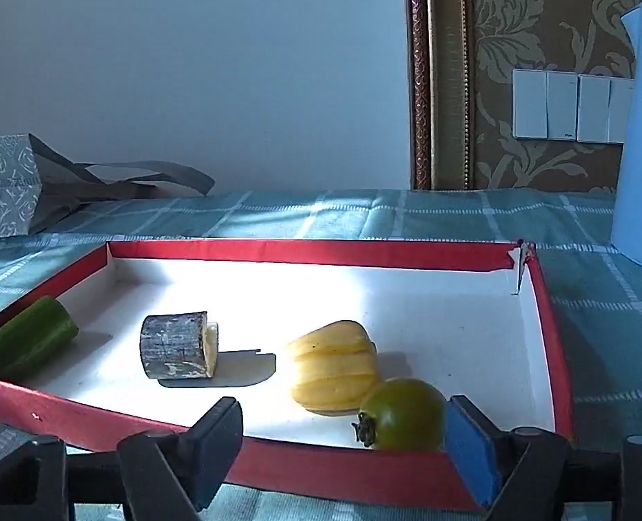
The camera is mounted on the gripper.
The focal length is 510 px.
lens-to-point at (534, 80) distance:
58.1 centimeters.
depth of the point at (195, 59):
70.3 centimeters.
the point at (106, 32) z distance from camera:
71.6 centimeters.
